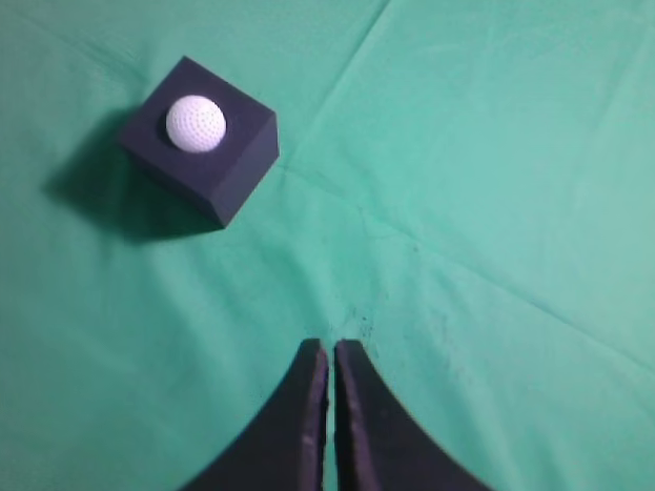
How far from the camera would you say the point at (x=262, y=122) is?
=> 37.6 centimetres, roughly.
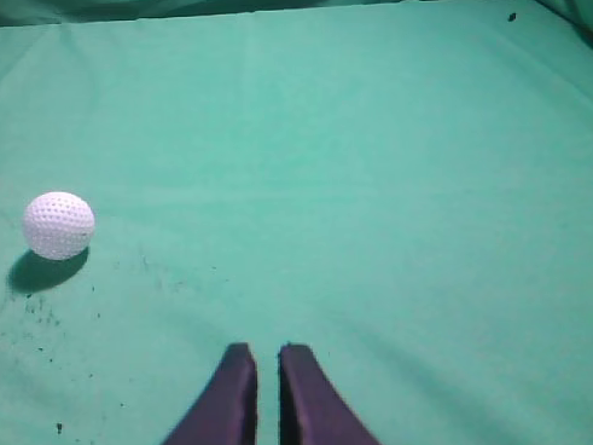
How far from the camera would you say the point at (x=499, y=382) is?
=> 27.4 centimetres, roughly.
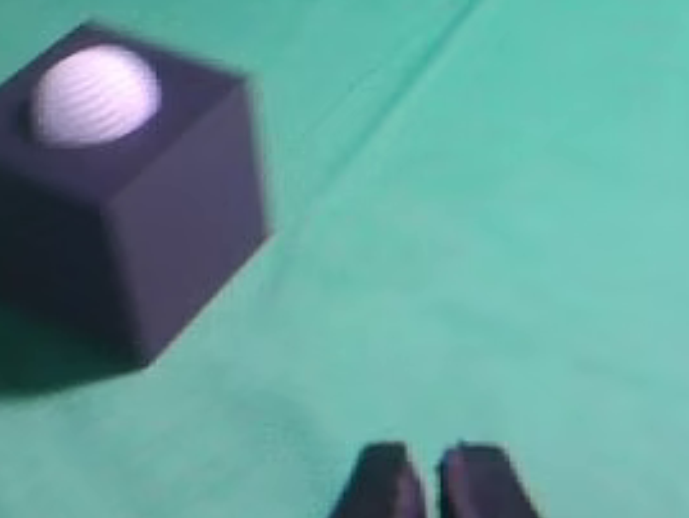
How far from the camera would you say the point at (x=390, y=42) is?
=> 62.3 centimetres, roughly.
